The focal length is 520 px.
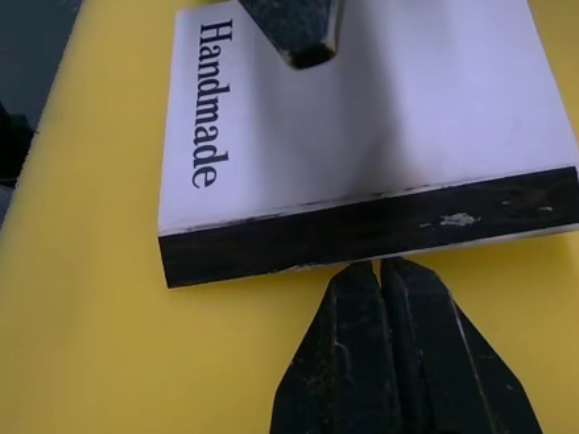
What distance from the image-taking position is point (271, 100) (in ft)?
0.387

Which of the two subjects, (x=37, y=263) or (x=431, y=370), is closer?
(x=431, y=370)

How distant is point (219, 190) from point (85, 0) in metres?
0.098

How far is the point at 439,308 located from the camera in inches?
2.87

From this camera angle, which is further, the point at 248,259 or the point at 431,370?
the point at 248,259

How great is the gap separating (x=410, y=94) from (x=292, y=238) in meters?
0.041

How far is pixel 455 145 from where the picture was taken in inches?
4.10

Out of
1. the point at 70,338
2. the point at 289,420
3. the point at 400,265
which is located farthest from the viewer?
the point at 70,338

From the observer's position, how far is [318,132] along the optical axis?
0.365 ft

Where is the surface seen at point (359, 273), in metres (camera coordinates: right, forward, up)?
(0.012, 0.085, -0.009)

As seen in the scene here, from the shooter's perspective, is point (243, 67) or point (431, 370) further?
point (243, 67)

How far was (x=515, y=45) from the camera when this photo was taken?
112 millimetres

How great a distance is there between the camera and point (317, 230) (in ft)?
0.342

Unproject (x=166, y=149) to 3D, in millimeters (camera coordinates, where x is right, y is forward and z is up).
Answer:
(-28, 120, 15)

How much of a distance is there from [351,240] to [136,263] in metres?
0.048

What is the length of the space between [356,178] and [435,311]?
0.129ft

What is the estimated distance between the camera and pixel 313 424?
0.062 meters

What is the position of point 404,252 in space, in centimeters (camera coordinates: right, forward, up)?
(2.3, 10.1, -0.7)

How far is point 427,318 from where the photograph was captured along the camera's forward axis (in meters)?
0.071

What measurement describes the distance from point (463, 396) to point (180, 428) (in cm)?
6.2

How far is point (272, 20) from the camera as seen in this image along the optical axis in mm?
74

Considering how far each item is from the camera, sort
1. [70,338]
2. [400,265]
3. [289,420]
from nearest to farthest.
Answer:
1. [289,420]
2. [400,265]
3. [70,338]

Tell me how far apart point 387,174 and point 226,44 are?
0.055 meters
